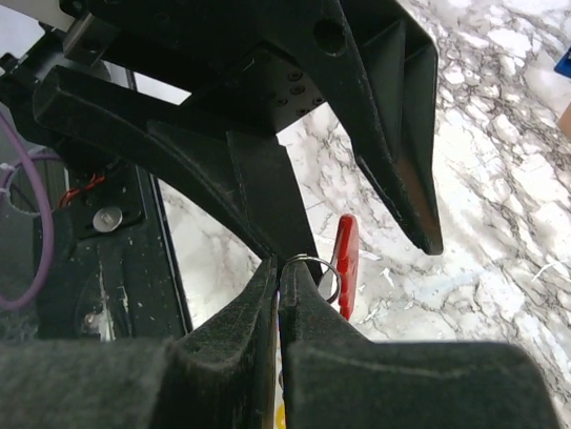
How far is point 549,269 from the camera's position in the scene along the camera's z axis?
1.147 ft

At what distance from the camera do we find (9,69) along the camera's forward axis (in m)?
0.320

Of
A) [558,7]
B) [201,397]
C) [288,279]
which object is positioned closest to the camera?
[201,397]

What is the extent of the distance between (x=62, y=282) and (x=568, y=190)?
49.0cm

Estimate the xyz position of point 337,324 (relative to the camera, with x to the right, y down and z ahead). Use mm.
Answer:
(11, 23, 86)

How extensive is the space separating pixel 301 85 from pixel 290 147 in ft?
0.936

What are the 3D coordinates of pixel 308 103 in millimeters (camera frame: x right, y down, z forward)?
(10, -48, 178)

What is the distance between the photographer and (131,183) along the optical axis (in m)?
0.441

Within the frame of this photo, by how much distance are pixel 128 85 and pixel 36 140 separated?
0.179 metres

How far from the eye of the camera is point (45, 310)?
0.382 metres

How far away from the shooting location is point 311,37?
0.107 meters

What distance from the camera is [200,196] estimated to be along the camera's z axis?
15.4 cm

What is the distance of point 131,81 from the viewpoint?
0.533 meters

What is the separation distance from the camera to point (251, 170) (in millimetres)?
166

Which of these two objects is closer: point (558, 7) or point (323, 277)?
point (323, 277)

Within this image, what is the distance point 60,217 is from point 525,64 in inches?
21.53

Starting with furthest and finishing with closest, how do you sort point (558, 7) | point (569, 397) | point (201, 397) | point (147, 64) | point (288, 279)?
point (558, 7) > point (569, 397) > point (147, 64) > point (288, 279) > point (201, 397)

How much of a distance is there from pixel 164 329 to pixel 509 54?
0.492 meters

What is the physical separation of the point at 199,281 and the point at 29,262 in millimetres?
173

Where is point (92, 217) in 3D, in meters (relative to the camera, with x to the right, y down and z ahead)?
(-0.196, 0.003, 0.425)

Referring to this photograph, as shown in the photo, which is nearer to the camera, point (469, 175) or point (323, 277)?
point (323, 277)

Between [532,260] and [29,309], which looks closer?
[532,260]

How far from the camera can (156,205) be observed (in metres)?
0.430
